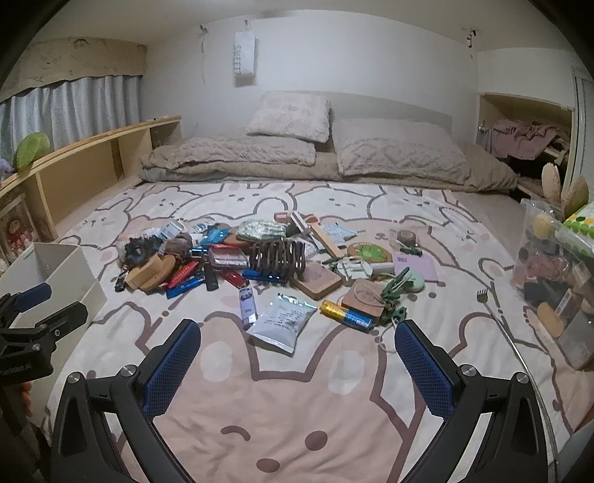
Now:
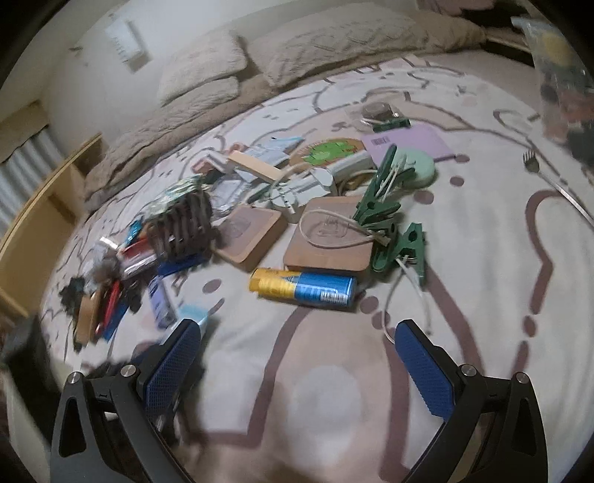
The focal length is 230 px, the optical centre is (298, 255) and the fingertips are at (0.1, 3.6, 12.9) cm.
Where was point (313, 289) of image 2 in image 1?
[353, 318]
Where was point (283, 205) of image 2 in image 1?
[344, 274]
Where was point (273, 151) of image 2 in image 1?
[337, 235]
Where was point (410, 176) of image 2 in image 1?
[409, 285]
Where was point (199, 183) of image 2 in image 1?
[286, 232]
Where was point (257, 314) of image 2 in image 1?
[320, 320]
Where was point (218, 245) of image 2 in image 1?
[299, 278]
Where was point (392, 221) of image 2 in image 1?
[394, 302]
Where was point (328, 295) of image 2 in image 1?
[360, 322]
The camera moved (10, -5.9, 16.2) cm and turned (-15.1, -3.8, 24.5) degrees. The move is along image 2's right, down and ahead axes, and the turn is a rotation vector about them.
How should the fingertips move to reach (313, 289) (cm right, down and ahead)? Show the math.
In image 1: (353, 318)
Lens distortion: too large to triangulate
Estimated depth ≈ 14.8 cm
Right of the camera = (x − centre x) × depth / focal length = (313 − 298) × 14.8 / 230 = 1.0 cm
Down from the camera = (y − centre y) × depth / focal length = (289 − 255) × 14.8 / 230 = 2.2 cm
From the fingertips = (right, down, depth) − fingertips = (1.0, 2.2, 14.8) − (0.1, 3.6, 12.9) = (0.9, -1.4, 1.9) cm
Would the fingertips close on that exact spot? no
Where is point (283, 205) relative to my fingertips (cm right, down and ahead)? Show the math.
In image 1: (344, 274)
Lens distortion: small
Corrected for the turn = (344, 274) rotated by (15.1, 3.8, -24.5) degrees = (352, 189)
Disparity in x = 352 − 283 = 69 px
Pixels from centre = 352 − 298 = 54 px
Depth = (focal length × move right − pixels from centre × move ahead) / disparity = (230 × 10 − 54 × 16.2) / 69 = (2300 − 874.8) / 69 = 1425.2 / 69 = 20.7 cm
Right of the camera = (x − centre x) × depth / focal length = (283 − 298) × 20.7 / 230 = -1.4 cm
Down from the camera = (y − centre y) × depth / focal length = (205 − 255) × 20.7 / 230 = -4.5 cm
From the fingertips = (right, down, depth) − fingertips = (-1.4, -4.5, 20.7) − (0.1, 3.6, 12.9) = (-1.5, -8.1, 7.8) cm
Would the fingertips close on that exact spot? no
